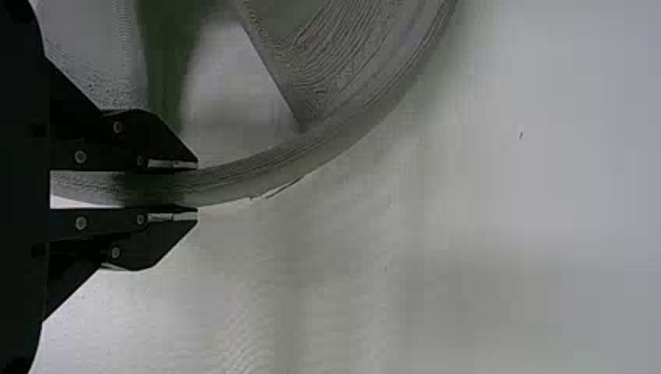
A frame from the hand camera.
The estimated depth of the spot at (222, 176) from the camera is 133 mm.
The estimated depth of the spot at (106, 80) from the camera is 172 mm.
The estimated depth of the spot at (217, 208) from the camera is 183 mm.
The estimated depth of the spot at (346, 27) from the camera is 169 mm.
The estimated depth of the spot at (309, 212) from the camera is 184 mm.
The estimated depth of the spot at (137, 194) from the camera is 132 mm.
